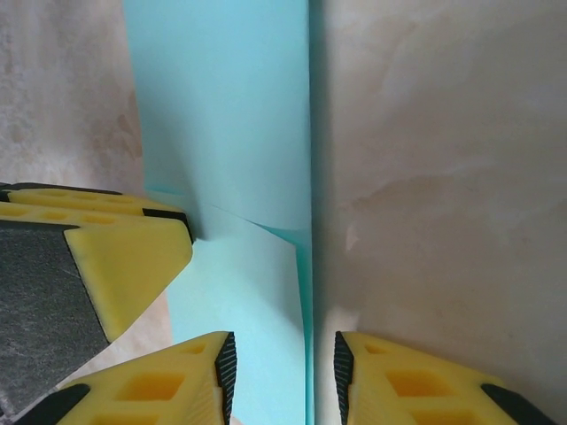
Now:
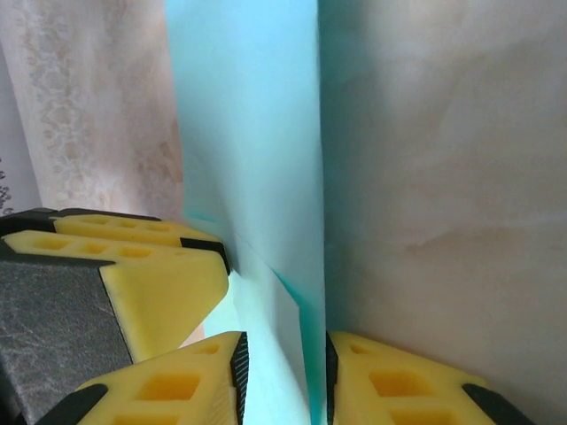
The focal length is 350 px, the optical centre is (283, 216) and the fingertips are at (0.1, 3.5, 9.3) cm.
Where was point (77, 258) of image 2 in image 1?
[40, 223]
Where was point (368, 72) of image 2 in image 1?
[319, 39]
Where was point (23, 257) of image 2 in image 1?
out of view
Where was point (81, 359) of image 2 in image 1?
[46, 322]
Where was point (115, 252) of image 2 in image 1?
[79, 219]
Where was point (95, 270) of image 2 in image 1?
[59, 233]
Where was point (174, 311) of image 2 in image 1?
[138, 275]
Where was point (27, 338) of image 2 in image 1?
out of view
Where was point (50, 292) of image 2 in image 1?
[13, 256]
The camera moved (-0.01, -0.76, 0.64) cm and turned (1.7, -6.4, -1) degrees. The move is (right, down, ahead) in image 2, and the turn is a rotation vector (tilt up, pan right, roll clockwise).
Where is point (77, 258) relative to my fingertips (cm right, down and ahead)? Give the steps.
In image 1: (40, 223)
Lens distortion: small
Without the rotation = (40, 223) rotated by (-1.7, 6.4, 1) degrees = (94, 229)
Shift in y = 229 - 258 = -29 px
Pixels from centre = 229 - 216 = 13 px
Depth = (focal length · move down - pixels from centre · move ahead) / shift = (350 · (-0.76) - 13 · 0.64) / (-29) = (-266 - 8.32) / (-29) = -274.32 / (-29) = 9.5 cm
Right of the camera = (x - centre x) · depth / focal length = (77 - 283) · 9.5 / 350 = -5.6 cm
Down from the camera = (y - centre y) · depth / focal length = (258 - 216) · 9.5 / 350 = 1.1 cm
Offset = (right, down, depth) - fingertips = (-5.6, 1.1, 9.5) - (0.1, 3.5, 9.3) = (-5.7, -2.4, 0.2) cm
Would closing now pinch that exact spot? no
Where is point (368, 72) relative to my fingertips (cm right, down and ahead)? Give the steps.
In image 1: (319, 39)
Lens distortion: small
Without the rotation = (319, 39) rotated by (-1.7, 6.4, 1) degrees = (361, 50)
Shift in y = 50 - 72 = -22 px
Pixels from centre = 50 - 216 = -166 px
Depth = (focal length · move down - pixels from centre · move ahead) / shift = (350 · (-0.76) - (-166) · 0.64) / (-22) = (-266 - (-106.24)) / (-22) = -159.76 / (-22) = 7.3 cm
Right of the camera = (x - centre x) · depth / focal length = (368 - 283) · 7.3 / 350 = 1.8 cm
Down from the camera = (y - centre y) · depth / focal length = (72 - 216) · 7.3 / 350 = -3.0 cm
Offset = (right, down, depth) - fingertips = (1.8, -3.0, 7.3) - (0.1, 3.5, 9.3) = (1.7, -6.5, -2.0) cm
Would closing now pinch that exact spot? no
